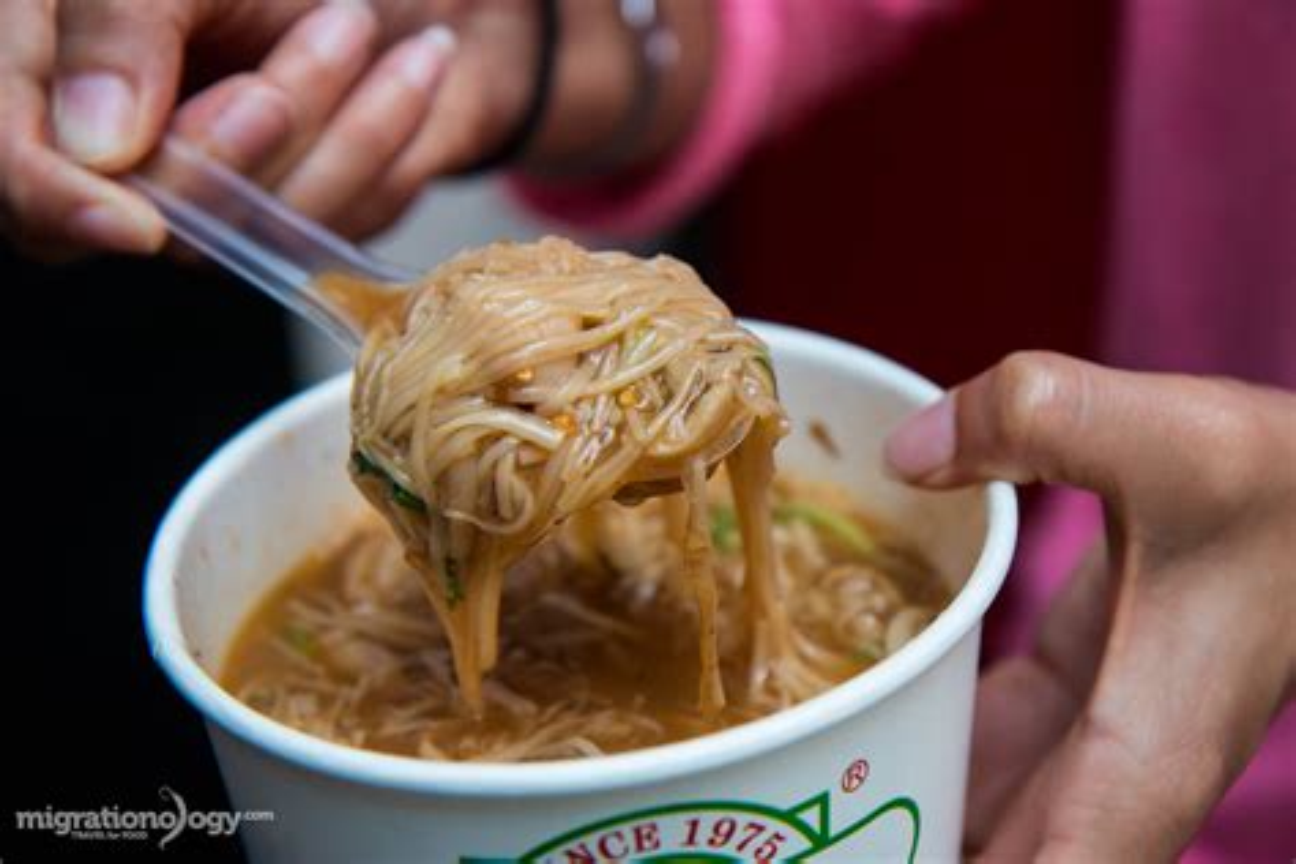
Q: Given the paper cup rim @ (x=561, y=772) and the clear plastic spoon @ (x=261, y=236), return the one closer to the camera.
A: The paper cup rim.
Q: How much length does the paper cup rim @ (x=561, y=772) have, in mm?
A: 95 millimetres.
